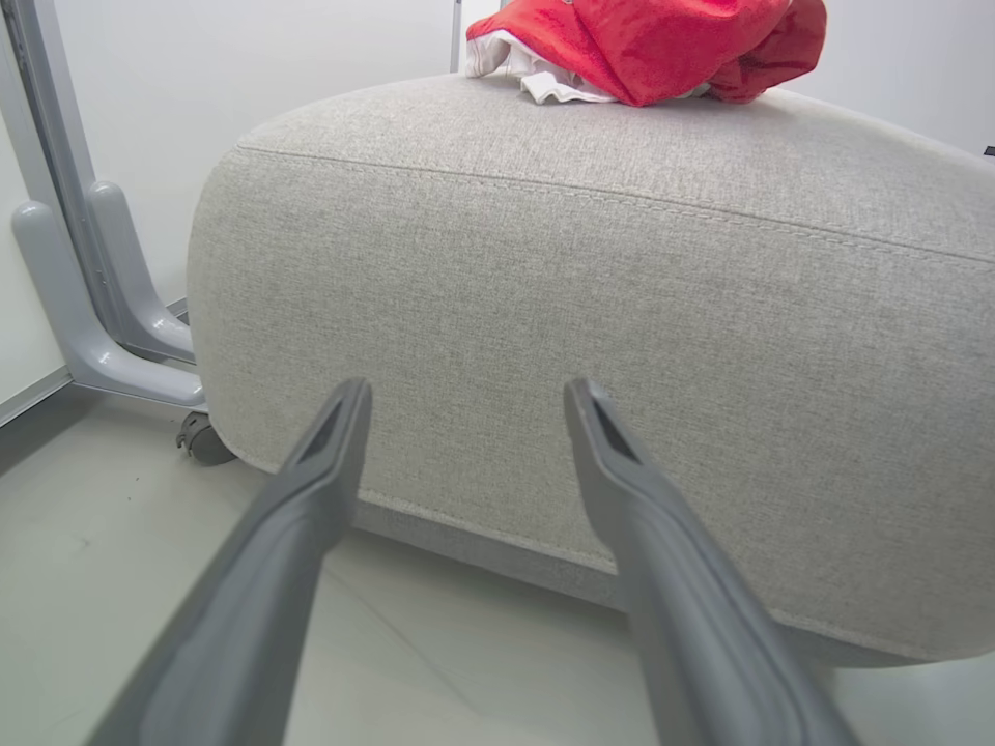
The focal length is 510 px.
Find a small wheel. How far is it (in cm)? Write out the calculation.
Pixel: (199, 439)
Edge pixels: (183, 420), (216, 465)
Apparent size = √((216 - 183)² + (465 - 420)²) = 56 px
Actual size ≈ 5.6 cm
Distance = focal length · actual size / apparent size = 510 · 5.6 / 56 = 51.0 cm
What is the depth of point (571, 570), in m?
0.333
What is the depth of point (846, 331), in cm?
21.4
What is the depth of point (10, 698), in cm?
31.8
